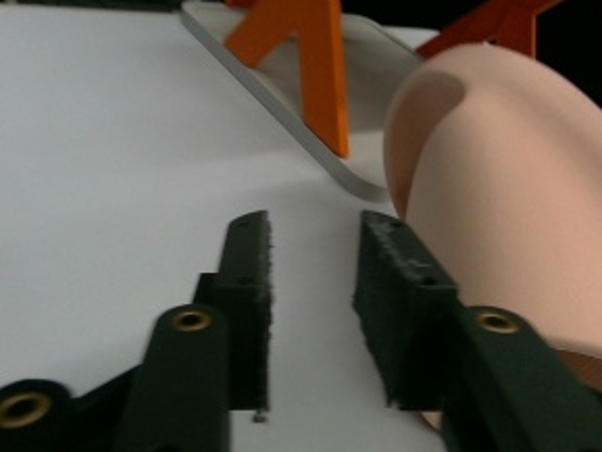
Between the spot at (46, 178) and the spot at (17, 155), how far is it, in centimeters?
roughly 2.0 cm
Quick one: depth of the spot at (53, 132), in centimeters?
The depth is 22.2 cm.
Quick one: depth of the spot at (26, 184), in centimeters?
Somewhere near 19.1 cm.
